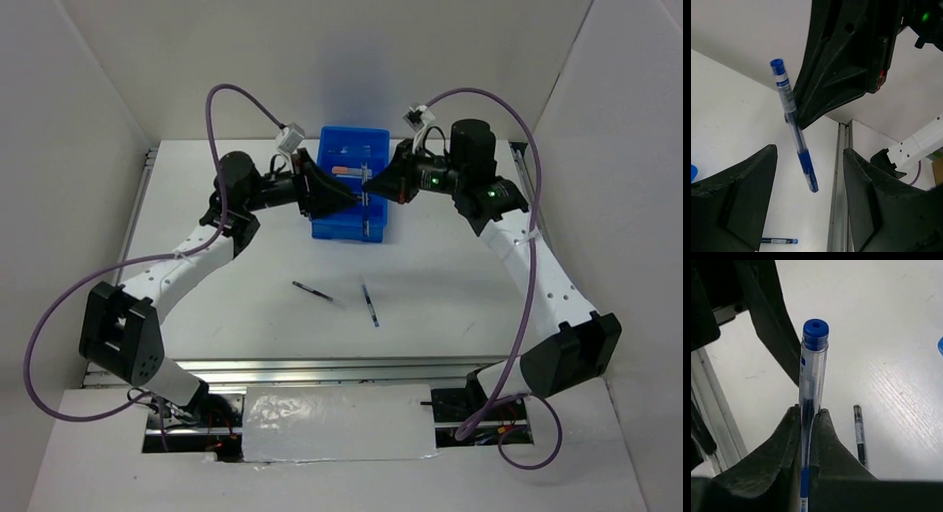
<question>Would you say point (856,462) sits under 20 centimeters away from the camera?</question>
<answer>Yes</answer>
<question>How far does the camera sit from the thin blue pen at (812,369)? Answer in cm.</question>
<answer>Around 12.2 centimeters</answer>
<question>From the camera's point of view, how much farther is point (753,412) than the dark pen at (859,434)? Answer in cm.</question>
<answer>Around 11.0 centimeters</answer>
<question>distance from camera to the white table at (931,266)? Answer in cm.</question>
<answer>Around 54.3 centimeters</answer>
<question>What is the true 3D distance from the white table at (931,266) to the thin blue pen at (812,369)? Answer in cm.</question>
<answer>Around 49.4 centimeters</answer>
